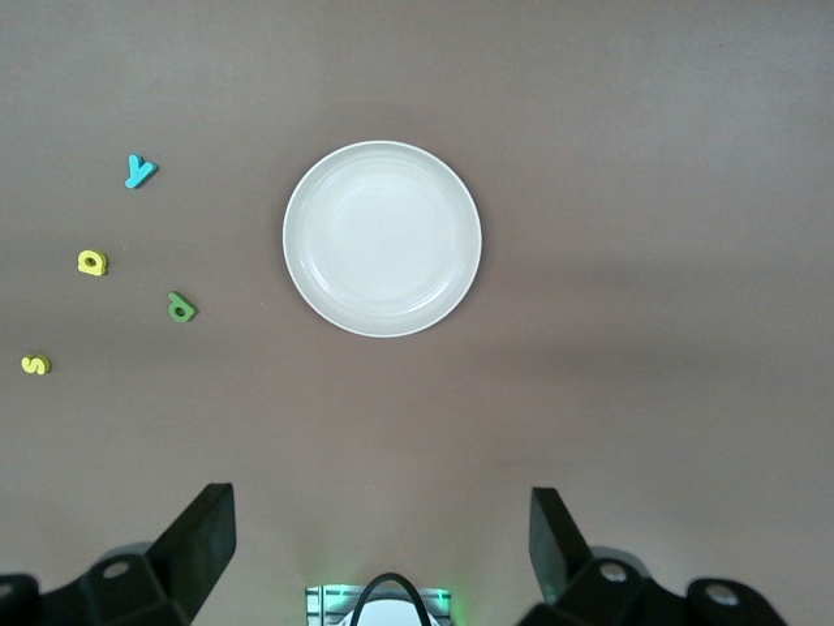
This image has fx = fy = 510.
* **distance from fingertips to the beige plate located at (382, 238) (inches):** 15.3
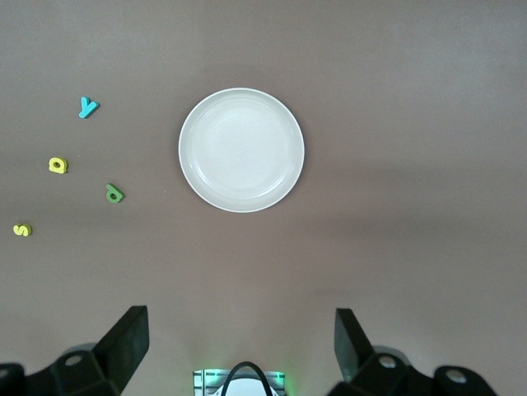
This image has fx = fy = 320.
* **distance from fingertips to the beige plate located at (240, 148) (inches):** 15.2
